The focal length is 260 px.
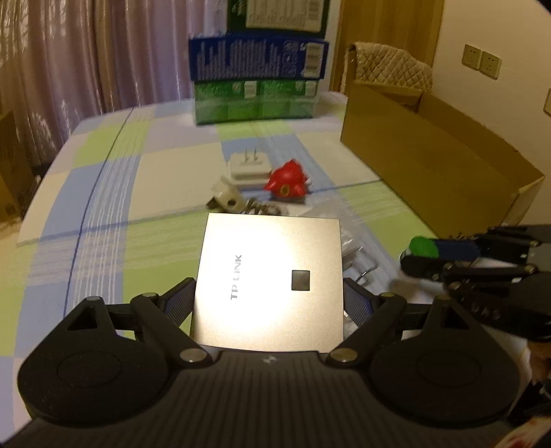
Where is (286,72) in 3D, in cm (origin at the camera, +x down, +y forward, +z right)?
(-30.5, 45.7, 2.3)

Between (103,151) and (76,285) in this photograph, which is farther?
(103,151)

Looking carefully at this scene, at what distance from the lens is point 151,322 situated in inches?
2.90

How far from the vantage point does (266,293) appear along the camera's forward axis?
5.52 inches

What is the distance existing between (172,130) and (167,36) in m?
1.027

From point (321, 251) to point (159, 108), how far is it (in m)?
0.603

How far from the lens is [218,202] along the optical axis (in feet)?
0.959

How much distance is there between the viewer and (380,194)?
370 millimetres

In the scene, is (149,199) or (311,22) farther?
(311,22)

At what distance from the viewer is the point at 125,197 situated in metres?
0.319

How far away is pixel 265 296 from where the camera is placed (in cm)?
13.9

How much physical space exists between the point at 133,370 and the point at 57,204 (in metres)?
0.396

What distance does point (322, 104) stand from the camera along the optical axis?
0.635m

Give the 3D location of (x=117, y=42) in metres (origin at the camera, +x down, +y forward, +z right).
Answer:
(-0.935, 0.892, -0.811)

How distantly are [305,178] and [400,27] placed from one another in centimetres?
79.5

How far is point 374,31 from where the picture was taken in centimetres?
62.0

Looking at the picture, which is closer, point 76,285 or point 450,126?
point 76,285

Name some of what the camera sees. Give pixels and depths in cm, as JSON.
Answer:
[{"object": "white plug adapter", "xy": [249, 167], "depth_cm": 34.2}, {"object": "red toy", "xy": [287, 183], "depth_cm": 31.2}, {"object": "green cap", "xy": [424, 246], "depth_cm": 18.8}, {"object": "flat silver TP-LINK panel", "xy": [270, 279], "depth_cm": 14.4}, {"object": "curtain", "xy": [85, 50], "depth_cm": 84.2}]
